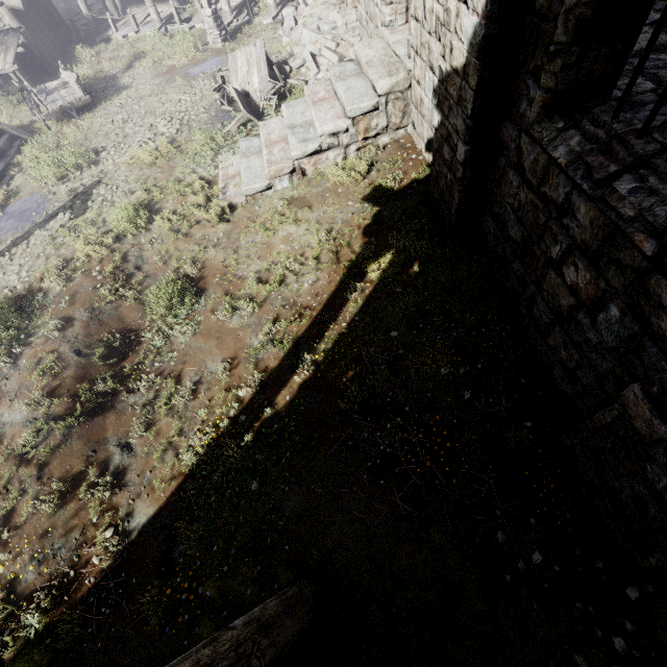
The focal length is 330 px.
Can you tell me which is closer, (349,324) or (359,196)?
(349,324)

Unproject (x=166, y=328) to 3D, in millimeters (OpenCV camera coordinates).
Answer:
(-3717, -104, 7410)

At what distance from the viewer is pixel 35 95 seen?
44.0 feet

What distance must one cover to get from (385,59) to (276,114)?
4.26 m

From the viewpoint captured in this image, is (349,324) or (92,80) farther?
(92,80)

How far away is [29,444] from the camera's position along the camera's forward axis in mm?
5965

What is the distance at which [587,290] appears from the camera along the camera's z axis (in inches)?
138

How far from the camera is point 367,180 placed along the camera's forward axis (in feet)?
24.6

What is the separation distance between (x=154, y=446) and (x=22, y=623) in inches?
103

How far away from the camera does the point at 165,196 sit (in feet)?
30.7

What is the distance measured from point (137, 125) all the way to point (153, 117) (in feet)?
2.22

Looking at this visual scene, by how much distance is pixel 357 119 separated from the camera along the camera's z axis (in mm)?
7680

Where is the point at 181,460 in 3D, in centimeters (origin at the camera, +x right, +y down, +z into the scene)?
(-257, 215, 565)

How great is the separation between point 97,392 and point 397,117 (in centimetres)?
890

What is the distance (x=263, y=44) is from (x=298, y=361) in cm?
1173

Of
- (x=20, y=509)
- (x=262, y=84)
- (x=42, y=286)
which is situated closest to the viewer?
(x=20, y=509)

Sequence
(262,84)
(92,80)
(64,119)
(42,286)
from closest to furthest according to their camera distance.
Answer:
(42,286), (262,84), (64,119), (92,80)

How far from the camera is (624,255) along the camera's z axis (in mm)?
2941

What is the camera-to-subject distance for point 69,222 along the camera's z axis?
9.58 meters

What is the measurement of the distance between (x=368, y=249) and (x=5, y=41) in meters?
21.8

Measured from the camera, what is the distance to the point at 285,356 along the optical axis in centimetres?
625

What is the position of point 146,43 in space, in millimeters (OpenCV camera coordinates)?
(-9317, -14455, 16609)

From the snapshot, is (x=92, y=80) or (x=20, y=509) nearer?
(x=20, y=509)
